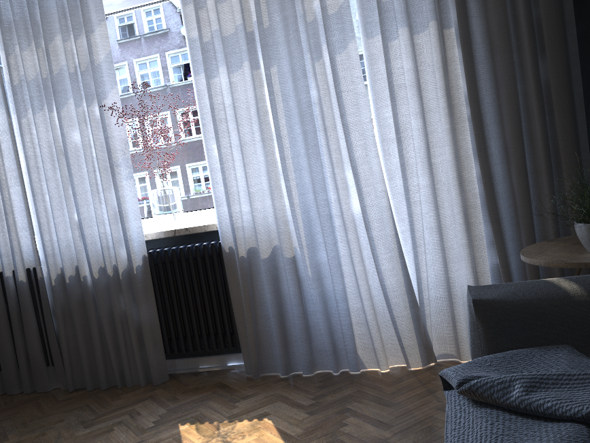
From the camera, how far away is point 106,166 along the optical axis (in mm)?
3247

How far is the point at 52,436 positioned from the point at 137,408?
41 centimetres

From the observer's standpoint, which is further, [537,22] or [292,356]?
[292,356]

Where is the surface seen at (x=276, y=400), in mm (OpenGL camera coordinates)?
(-89, -844, -2841)

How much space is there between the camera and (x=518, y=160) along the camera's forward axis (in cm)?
280

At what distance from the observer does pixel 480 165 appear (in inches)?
112

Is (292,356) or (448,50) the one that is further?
(292,356)

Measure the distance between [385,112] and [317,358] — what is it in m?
1.30

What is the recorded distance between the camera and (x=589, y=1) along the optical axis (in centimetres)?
287

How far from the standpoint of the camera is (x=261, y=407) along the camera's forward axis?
9.13 feet

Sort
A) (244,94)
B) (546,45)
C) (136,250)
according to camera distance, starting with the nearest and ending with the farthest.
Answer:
(546,45), (244,94), (136,250)

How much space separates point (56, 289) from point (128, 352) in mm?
544

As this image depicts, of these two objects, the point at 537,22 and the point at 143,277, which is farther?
the point at 143,277

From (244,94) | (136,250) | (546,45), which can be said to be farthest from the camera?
(136,250)

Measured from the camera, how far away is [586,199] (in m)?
2.11

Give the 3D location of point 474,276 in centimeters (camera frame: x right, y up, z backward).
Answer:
(87, -27, -295)

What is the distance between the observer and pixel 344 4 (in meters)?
2.92

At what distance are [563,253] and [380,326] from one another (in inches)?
43.0

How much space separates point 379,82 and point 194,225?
51.0 inches

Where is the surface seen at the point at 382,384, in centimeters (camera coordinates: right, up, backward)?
(41, -76, -284)

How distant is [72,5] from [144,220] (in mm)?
1269

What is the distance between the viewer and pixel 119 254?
326 cm

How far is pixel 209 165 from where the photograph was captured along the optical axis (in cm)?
314
